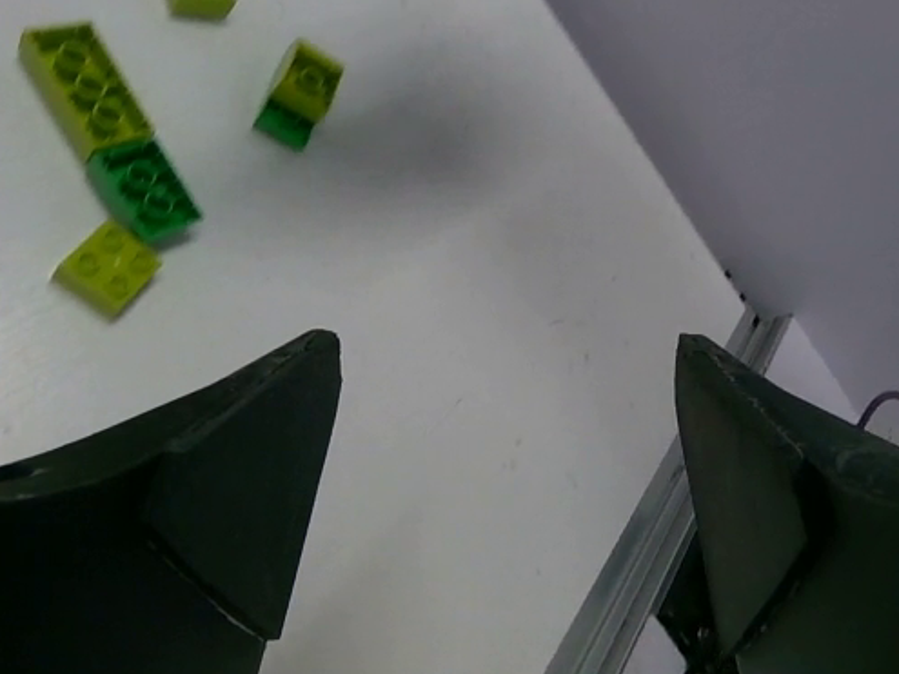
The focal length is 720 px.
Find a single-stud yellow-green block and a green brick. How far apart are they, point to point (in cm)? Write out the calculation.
Single-stud yellow-green block: at (113, 266), depth ≈ 32.7 cm
Green brick: at (137, 184), depth ≈ 34.4 cm
Gap in the image plane ≈ 4.0 cm
Depth gap = 34.4 − 32.7 = 1.7 cm
Total distance = √(gap in the image plane² + depth gap²) = √(4.0² + 1.7²) = 4.3 cm
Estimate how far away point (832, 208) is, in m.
0.696
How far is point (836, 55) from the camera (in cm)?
62.7
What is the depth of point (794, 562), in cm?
8.1
